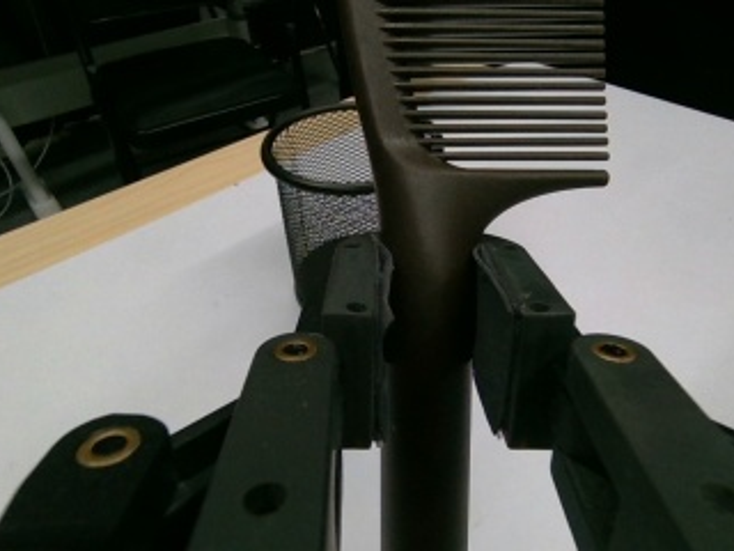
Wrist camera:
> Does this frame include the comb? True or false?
true
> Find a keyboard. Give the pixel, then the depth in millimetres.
The camera can't see the keyboard from here.
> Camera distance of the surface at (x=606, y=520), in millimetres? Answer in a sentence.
The surface at (x=606, y=520) sits about 63 millimeters away.
